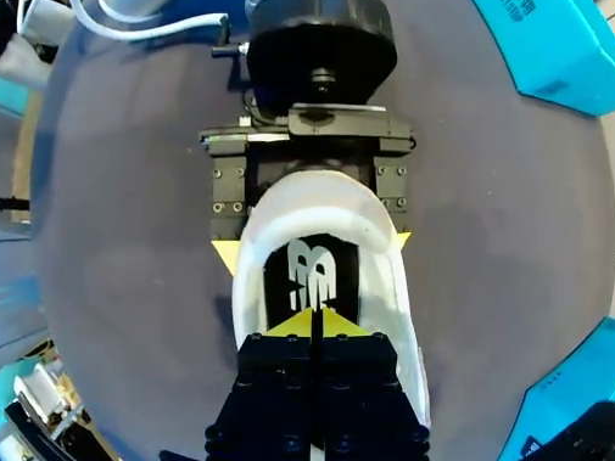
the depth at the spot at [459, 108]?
I'd say 7.7in.
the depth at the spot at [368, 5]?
I'd say 2.7in.
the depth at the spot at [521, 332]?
I'd say 8.1in.
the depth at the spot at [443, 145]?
I'd say 7.7in.
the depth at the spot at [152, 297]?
I'd say 7.6in.
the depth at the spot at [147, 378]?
I'd say 7.7in.
